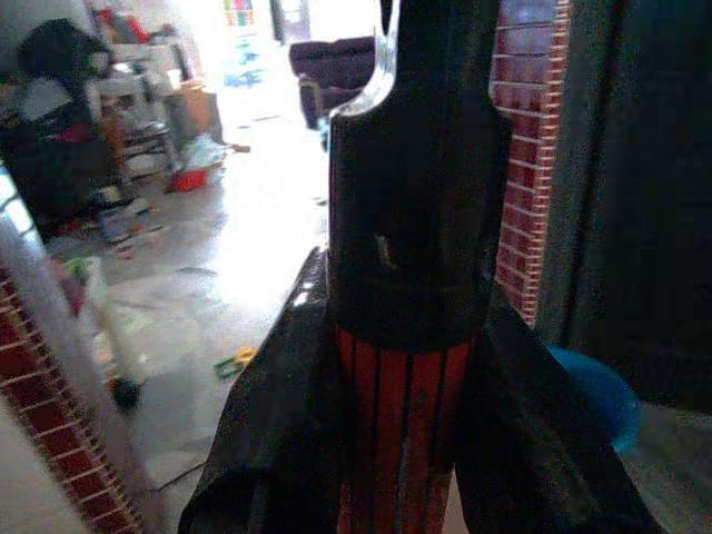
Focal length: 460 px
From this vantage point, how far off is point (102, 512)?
Depth: 73.5 cm.
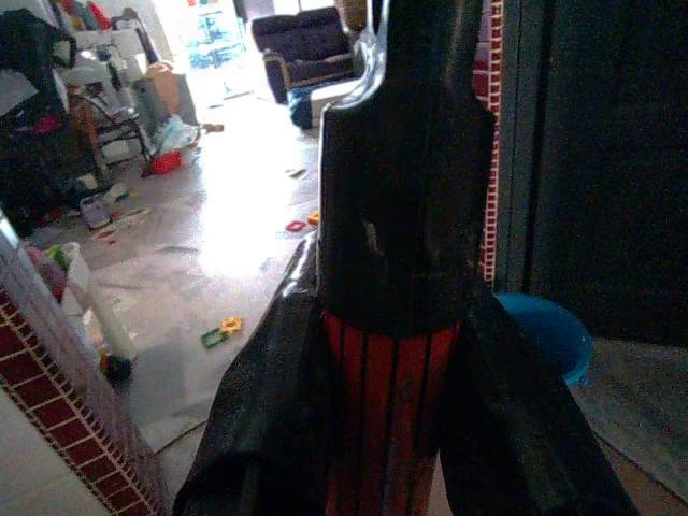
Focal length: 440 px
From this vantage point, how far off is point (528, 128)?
Depth: 91.1 cm.
